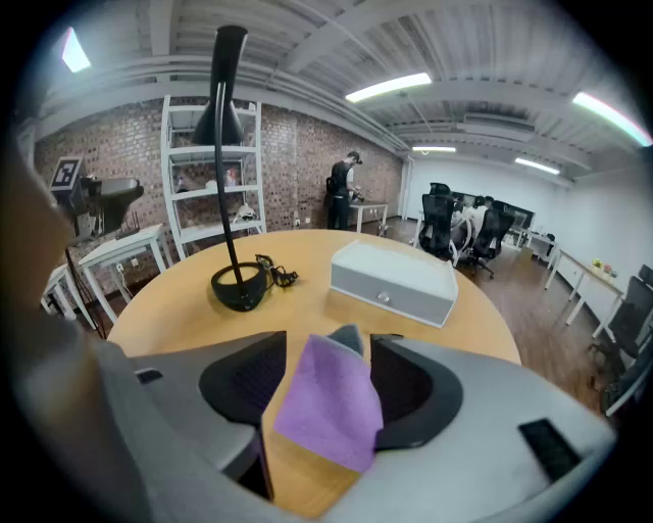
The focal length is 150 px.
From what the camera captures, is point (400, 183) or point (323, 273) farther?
point (400, 183)

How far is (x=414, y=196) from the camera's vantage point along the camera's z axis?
4.698 meters

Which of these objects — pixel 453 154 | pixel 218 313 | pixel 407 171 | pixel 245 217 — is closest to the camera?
pixel 218 313

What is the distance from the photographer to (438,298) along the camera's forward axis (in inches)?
8.67

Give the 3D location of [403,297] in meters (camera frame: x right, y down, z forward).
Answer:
(0.138, 0.076, 0.258)

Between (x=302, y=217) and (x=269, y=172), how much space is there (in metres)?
0.984

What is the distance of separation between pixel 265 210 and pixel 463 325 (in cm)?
257.5

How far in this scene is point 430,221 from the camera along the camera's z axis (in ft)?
5.496

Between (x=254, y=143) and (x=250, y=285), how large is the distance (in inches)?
95.65

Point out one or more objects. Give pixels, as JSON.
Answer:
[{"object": "purple cloth", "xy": [328, 403]}]

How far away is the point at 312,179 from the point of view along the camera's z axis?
268.4 cm

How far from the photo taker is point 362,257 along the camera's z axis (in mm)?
320

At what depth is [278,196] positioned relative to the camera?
7.729 feet

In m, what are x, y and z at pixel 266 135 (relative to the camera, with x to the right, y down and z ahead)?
(-0.924, -1.831, 1.867)

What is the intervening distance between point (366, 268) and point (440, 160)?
578.6cm

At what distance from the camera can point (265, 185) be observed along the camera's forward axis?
2153 millimetres

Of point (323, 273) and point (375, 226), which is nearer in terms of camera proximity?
point (323, 273)

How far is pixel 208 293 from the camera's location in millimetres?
303
